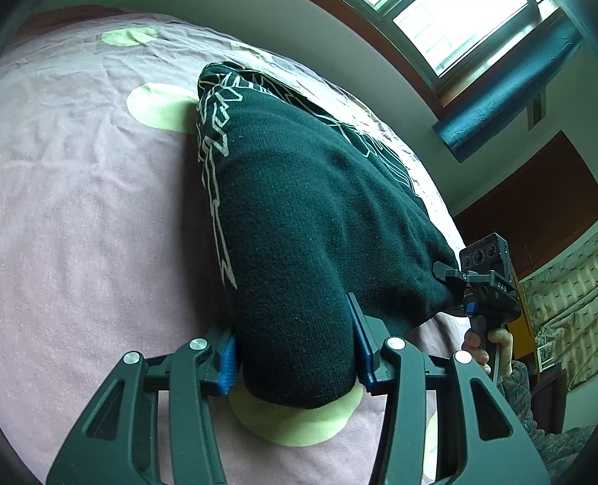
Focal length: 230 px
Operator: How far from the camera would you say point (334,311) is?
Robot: 85 mm
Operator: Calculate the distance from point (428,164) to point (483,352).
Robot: 1337 mm
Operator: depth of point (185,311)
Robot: 109 mm
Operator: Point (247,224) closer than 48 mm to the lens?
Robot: no
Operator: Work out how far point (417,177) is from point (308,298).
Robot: 661 mm
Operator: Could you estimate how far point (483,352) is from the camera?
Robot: 193 mm
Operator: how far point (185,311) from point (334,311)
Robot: 77 mm
